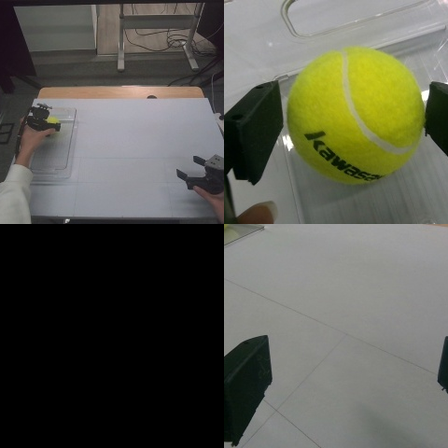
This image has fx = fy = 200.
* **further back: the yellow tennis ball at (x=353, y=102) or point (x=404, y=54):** point (x=404, y=54)
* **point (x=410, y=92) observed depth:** 86 millimeters
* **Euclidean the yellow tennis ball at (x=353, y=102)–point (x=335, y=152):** 22 millimeters
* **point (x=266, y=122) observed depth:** 88 millimeters
